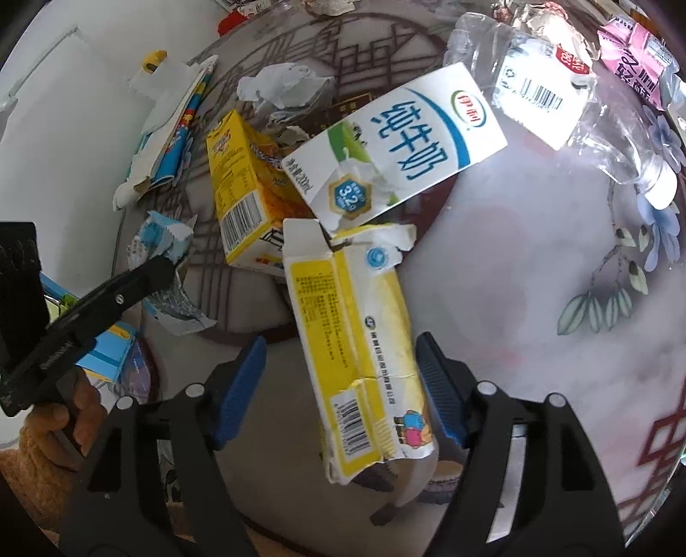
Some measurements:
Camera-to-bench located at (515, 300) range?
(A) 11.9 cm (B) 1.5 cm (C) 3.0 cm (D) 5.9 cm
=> (A)
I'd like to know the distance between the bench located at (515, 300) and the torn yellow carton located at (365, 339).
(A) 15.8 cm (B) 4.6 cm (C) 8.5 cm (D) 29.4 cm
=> (C)
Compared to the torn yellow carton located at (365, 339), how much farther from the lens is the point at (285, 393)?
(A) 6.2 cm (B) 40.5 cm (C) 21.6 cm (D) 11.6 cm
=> (A)
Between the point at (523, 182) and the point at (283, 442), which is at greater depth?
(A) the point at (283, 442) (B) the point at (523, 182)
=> (A)
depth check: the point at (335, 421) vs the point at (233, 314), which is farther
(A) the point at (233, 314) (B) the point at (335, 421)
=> (A)
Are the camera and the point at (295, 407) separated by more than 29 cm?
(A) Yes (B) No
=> (B)
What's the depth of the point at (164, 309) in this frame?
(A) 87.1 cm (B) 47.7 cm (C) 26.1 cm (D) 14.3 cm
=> (D)
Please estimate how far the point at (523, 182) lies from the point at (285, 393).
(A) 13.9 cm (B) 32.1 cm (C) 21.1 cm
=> (C)
